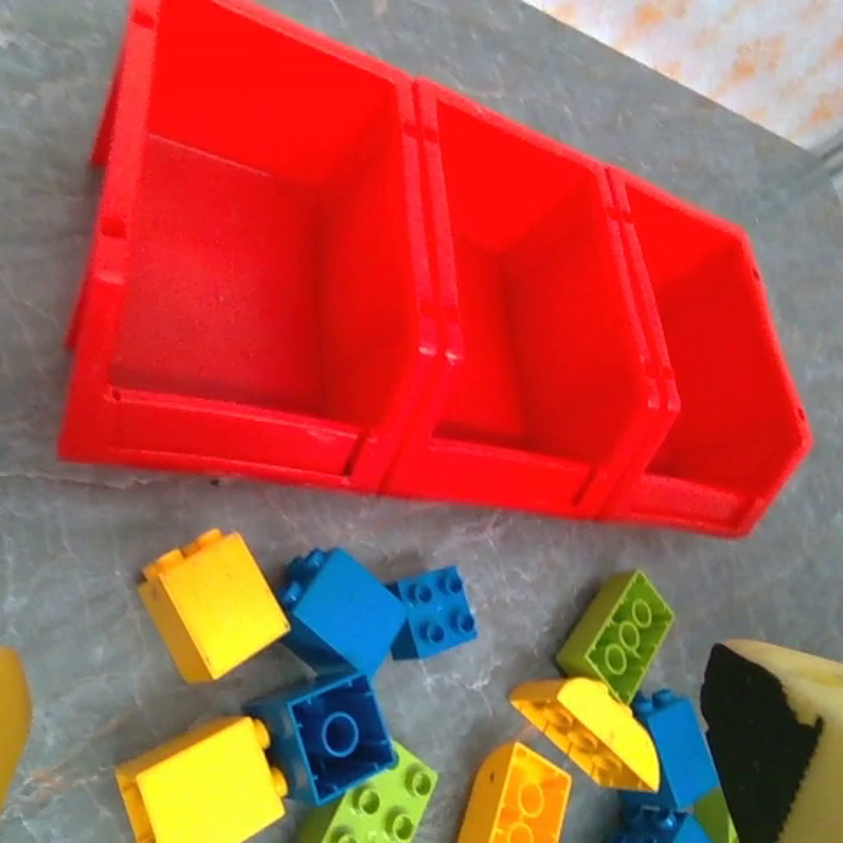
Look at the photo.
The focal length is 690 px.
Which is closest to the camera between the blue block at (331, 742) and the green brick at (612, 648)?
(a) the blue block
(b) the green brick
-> (a) the blue block
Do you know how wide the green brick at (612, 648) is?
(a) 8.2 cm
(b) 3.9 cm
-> (b) 3.9 cm
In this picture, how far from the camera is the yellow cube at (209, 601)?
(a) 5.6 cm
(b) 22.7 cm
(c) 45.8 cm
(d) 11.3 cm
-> (b) 22.7 cm
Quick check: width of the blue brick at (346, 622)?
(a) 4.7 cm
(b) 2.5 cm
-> (a) 4.7 cm
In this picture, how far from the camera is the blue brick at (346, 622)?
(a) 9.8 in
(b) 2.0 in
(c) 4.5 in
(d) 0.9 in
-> (a) 9.8 in
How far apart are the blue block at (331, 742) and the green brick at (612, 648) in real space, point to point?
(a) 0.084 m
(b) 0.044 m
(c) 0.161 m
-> (c) 0.161 m
